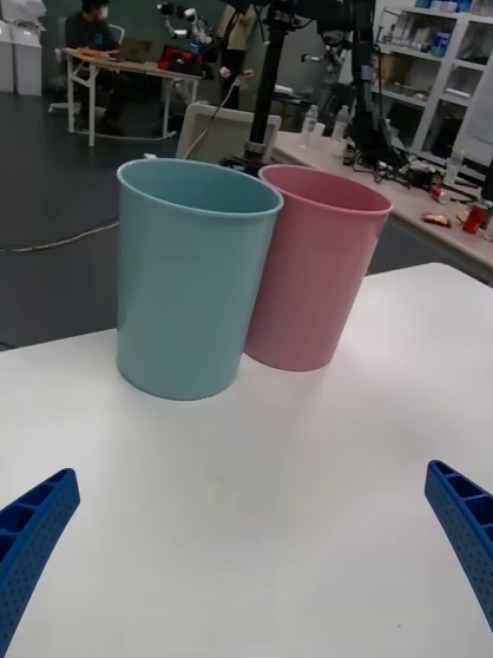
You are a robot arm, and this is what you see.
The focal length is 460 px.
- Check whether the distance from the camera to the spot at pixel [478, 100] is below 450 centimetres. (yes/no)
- no
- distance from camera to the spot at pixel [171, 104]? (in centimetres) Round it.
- 568 centimetres
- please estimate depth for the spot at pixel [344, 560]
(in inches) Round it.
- 15 inches
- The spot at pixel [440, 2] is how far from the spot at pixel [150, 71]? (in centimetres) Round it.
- 459 centimetres
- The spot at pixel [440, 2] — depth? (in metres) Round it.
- 6.43 metres
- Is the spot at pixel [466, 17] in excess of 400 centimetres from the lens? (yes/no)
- yes
